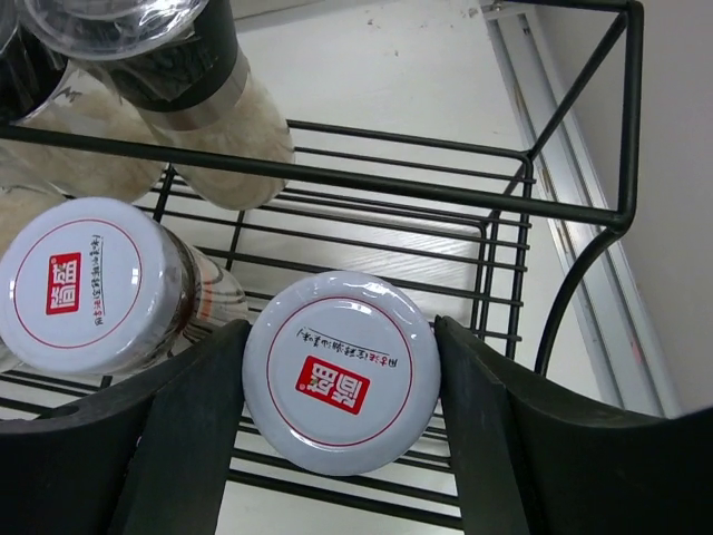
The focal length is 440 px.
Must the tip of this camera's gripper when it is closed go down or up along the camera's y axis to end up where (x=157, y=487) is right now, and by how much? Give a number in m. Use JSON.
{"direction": "down", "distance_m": 0.020}

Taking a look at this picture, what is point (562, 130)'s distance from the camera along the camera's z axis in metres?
0.414

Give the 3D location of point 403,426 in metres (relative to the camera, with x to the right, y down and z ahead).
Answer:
(0.013, 0.044, 0.123)

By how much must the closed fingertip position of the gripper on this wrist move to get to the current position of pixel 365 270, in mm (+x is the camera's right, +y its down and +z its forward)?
(12, -20, 234)

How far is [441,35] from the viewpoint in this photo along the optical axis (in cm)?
43.4

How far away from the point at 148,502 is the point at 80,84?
17.6 cm

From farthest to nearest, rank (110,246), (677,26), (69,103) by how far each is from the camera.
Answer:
(677,26) > (69,103) > (110,246)

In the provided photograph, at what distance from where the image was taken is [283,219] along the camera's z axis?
394mm

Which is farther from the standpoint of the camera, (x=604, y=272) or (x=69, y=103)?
(x=604, y=272)

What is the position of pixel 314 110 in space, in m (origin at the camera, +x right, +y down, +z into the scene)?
(-0.042, -0.152, 0.419)

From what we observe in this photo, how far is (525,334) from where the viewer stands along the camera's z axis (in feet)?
1.213

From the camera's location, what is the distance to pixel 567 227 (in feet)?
1.276

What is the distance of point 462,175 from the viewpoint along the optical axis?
396 millimetres

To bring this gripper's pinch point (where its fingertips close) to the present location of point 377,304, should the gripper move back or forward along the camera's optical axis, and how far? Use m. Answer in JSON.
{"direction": "back", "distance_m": 0.022}

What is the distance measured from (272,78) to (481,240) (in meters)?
0.258

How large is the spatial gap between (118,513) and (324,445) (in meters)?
0.063

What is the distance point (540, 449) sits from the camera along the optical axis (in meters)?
0.062

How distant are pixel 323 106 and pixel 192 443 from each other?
379mm

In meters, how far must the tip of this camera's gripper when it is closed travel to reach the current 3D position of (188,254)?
0.070

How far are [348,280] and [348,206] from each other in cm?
26.8

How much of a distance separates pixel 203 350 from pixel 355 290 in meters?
0.045

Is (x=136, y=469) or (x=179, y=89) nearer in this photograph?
(x=136, y=469)

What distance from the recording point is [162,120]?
0.166m

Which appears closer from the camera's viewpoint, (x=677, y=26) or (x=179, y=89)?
(x=179, y=89)

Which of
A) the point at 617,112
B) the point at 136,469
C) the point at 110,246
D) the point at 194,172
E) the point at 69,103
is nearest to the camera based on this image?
the point at 136,469

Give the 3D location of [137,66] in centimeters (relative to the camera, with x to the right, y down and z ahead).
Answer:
(-6.6, -6.1, 13.1)

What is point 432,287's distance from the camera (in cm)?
37.1
